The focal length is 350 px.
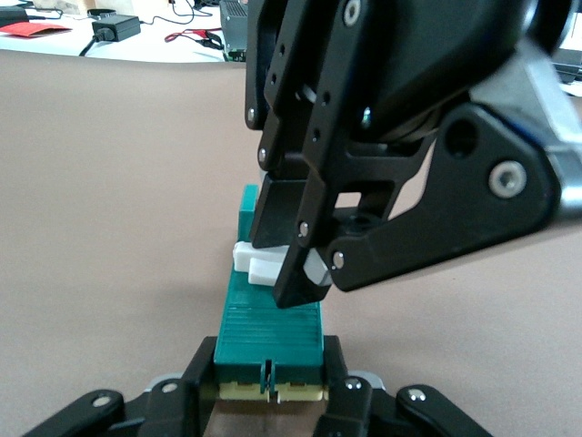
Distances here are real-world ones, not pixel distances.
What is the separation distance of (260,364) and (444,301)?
0.120 metres

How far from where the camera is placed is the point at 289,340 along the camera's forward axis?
139 mm

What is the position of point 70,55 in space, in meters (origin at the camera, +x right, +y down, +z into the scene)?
(-0.341, -0.254, 0.534)

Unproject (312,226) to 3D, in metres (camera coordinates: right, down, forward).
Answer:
(0.006, 0.001, 0.114)

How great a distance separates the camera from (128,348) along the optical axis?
0.538 feet

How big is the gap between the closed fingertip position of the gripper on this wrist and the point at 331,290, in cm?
5.4

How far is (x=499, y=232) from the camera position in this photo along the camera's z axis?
2.55 inches

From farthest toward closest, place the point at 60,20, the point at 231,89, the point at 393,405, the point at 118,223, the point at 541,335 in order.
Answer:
the point at 60,20 → the point at 231,89 → the point at 118,223 → the point at 541,335 → the point at 393,405

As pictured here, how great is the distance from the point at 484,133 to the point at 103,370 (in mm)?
171

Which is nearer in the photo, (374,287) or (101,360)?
(101,360)

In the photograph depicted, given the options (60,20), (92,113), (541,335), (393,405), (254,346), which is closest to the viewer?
(393,405)

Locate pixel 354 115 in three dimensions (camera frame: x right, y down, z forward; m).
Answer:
(0.016, -0.029, 0.094)

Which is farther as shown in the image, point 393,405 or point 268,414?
point 268,414

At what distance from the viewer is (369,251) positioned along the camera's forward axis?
3.80 inches

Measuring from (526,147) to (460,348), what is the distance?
5.76 inches

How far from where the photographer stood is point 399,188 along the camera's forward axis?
4.78 inches

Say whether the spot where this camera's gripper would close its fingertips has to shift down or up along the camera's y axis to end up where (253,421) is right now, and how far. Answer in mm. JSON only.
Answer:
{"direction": "down", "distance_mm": 18}

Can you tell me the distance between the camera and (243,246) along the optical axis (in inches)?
6.13

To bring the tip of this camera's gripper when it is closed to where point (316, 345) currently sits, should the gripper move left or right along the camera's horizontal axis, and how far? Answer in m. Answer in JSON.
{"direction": "right", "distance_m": 0.019}

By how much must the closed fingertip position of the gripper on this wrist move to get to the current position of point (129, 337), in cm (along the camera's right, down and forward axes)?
(-6.9, -0.7, 0.4)

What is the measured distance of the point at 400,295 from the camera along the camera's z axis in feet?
0.661

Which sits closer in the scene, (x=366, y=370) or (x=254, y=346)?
(x=254, y=346)

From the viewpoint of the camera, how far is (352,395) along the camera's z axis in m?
0.108

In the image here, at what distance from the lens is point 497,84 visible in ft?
0.218

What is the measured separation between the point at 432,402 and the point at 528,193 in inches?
2.86

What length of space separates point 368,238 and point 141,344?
127mm

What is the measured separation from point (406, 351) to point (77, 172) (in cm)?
27.2
